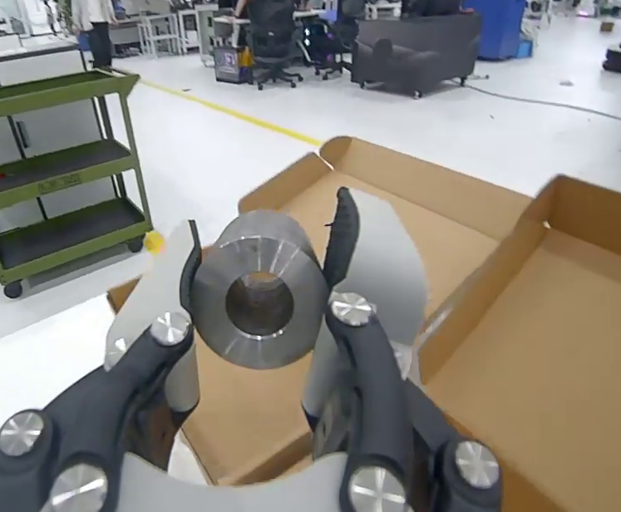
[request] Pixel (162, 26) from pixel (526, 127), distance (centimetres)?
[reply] Estimated: 434.2 centimetres.
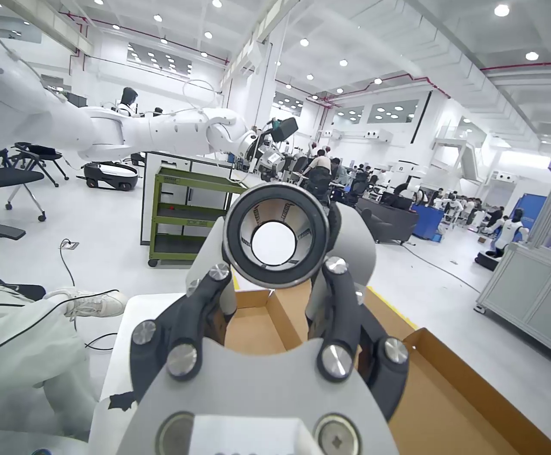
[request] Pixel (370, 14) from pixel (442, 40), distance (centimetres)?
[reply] Estimated: 116.6 centimetres.
